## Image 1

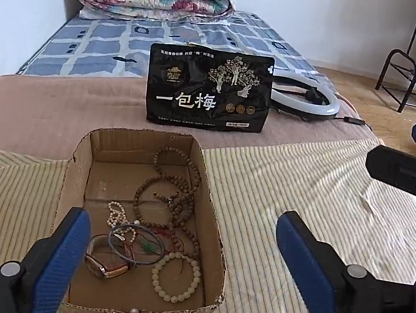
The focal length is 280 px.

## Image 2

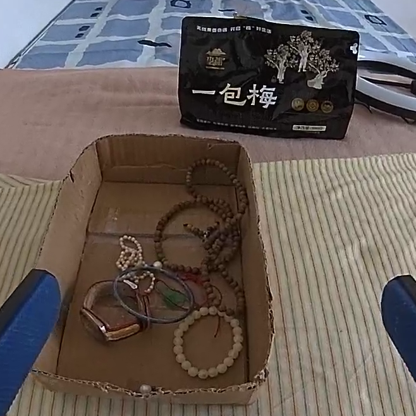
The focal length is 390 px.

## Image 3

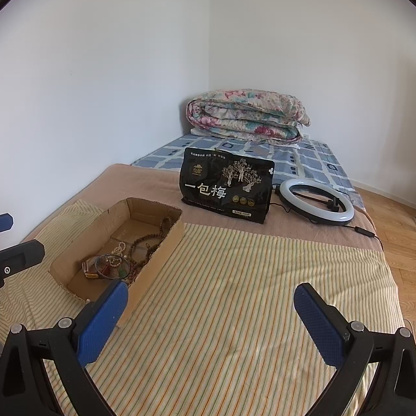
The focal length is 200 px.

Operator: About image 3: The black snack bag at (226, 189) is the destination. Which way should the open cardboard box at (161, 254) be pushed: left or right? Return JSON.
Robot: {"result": "right"}
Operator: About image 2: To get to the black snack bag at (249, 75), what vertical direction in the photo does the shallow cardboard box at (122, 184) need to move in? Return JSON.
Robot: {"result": "up"}
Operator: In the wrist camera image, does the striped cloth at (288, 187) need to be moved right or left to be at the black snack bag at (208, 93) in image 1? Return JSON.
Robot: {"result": "left"}
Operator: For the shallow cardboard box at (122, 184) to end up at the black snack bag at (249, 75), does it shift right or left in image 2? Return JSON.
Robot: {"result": "right"}
